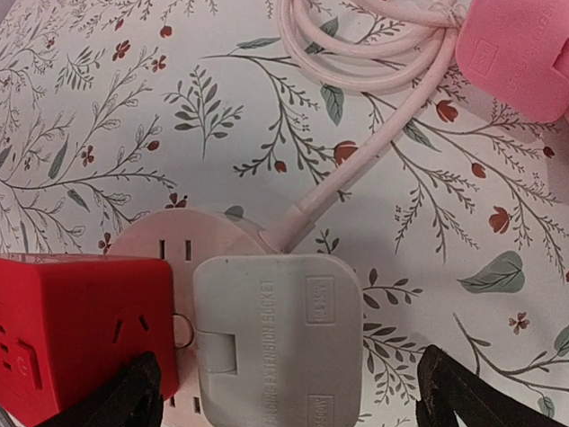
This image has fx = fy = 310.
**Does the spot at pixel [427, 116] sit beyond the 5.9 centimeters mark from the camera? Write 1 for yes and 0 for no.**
1

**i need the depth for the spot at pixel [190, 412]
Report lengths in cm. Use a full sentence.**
The spot at pixel [190, 412] appears at a camera distance of 10.7 centimeters.

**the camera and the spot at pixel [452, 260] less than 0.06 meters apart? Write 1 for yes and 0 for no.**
0

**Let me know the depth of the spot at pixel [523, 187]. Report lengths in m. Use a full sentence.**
The spot at pixel [523, 187] sits 0.112 meters from the camera.

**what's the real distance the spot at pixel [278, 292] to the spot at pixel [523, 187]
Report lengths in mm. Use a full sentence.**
The direct distance between the spot at pixel [278, 292] and the spot at pixel [523, 187] works out to 121 millimeters.

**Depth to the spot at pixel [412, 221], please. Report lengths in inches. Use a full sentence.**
Along the camera's viewing axis, the spot at pixel [412, 221] is 4.9 inches out.

